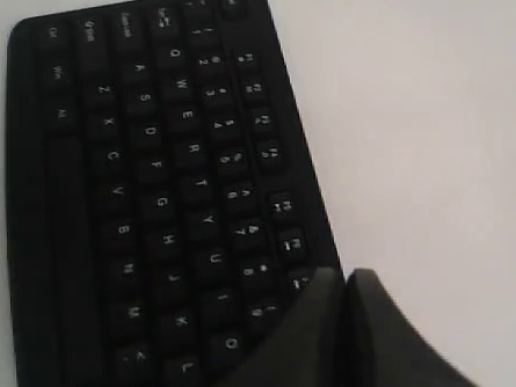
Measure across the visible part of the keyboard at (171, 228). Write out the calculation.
Physical size: about 14.4 cm
Edges: (10, 255), (322, 204)
Size in pixels = sqrt((322 - 10)^2 + (255 - 204)^2) = 316 px
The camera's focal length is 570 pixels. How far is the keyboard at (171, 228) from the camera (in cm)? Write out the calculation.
Distance = focal length * physical size / size in pixels = 570 * 14.4 / 316 = 26.0 cm
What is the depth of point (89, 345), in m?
0.243
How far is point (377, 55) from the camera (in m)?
0.336
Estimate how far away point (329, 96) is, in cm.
32.2
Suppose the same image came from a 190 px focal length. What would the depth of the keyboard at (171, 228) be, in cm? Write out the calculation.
Distance = focal length * physical size / size in pixels = 190 * 14.4 / 316 = 8.7 cm
